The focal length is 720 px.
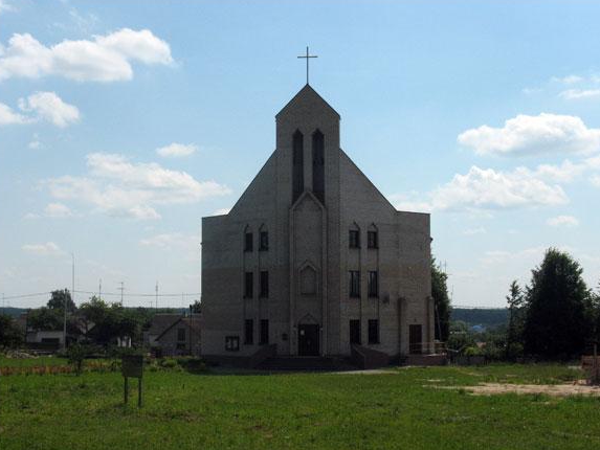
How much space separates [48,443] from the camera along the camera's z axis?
16.3m

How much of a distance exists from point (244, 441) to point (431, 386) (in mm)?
15998

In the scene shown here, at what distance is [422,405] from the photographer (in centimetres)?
2322

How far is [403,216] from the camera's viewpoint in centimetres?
5527

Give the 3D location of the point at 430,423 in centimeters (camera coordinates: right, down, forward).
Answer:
(348, 527, 1913)

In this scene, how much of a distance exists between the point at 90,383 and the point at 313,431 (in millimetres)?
16065

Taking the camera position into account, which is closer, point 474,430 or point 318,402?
point 474,430

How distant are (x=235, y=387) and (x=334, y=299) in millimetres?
21625

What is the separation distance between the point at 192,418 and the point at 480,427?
7821 mm

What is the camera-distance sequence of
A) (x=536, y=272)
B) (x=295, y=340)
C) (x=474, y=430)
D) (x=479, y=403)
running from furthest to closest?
(x=536, y=272) > (x=295, y=340) > (x=479, y=403) > (x=474, y=430)

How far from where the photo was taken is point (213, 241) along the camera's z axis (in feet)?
189

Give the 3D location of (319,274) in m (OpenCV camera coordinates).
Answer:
(1.42, 3.55, 51.46)

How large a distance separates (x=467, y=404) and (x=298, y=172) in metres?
31.5

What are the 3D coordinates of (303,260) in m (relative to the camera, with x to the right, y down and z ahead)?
(0.23, 2.51, 51.56)

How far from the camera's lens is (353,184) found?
53.1 m

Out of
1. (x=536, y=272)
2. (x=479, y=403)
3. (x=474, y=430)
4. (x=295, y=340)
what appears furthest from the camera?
(x=536, y=272)

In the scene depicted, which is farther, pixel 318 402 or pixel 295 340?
pixel 295 340

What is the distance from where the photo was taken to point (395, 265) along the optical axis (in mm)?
54199

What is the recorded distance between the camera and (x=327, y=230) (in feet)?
170

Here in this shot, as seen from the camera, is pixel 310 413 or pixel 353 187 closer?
pixel 310 413

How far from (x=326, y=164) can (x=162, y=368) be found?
1856cm

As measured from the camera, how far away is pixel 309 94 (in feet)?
176

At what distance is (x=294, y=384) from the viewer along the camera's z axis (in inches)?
1305
